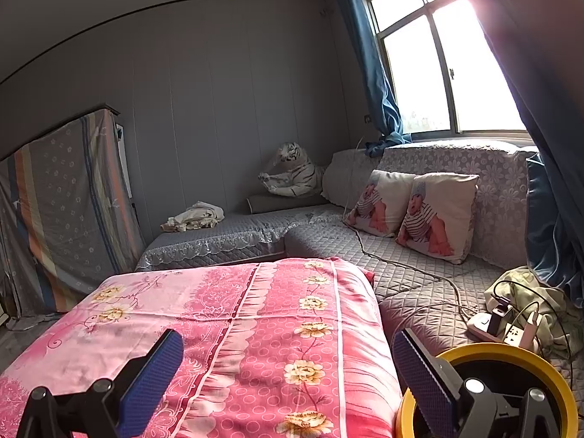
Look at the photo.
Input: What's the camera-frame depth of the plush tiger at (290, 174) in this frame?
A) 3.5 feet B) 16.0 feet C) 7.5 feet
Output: C
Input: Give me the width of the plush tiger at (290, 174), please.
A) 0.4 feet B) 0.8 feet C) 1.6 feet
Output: C
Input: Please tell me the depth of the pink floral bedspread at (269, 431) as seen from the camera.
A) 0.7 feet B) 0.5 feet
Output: A
